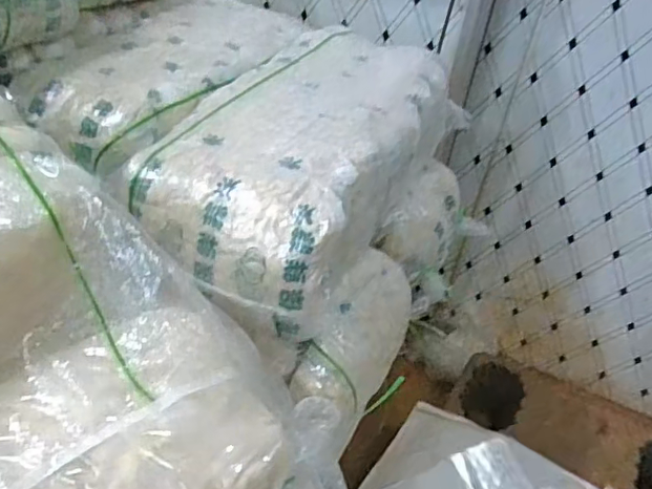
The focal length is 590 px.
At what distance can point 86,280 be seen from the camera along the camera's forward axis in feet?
1.76

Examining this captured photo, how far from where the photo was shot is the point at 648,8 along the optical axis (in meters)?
1.36

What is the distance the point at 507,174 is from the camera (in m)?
1.69

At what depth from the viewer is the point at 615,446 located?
1.46m

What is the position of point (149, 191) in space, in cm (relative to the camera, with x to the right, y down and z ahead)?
(-21.8, -6.6, 71.3)

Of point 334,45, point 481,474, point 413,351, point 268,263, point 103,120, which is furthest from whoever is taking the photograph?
point 413,351

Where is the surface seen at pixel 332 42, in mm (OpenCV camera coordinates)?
(10, -351, 1023)

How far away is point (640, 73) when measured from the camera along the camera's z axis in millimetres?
1431

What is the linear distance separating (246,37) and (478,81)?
2.607 feet

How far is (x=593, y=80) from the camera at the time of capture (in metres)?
1.48

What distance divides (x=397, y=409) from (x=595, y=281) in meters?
0.69

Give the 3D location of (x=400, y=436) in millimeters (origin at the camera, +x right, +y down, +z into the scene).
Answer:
(175, 452, 1400)

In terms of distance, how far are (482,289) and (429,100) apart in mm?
1083

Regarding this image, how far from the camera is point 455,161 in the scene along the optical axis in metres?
1.69

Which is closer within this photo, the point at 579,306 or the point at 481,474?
the point at 481,474

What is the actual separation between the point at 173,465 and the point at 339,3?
1.27 m

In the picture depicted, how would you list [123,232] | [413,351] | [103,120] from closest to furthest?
[123,232] → [103,120] → [413,351]

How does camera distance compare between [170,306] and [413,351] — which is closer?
[170,306]

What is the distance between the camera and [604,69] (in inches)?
57.31

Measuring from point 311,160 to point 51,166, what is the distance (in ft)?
0.99

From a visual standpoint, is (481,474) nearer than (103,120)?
Yes

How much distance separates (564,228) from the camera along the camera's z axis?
5.641 feet

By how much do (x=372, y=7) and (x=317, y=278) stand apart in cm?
98.7
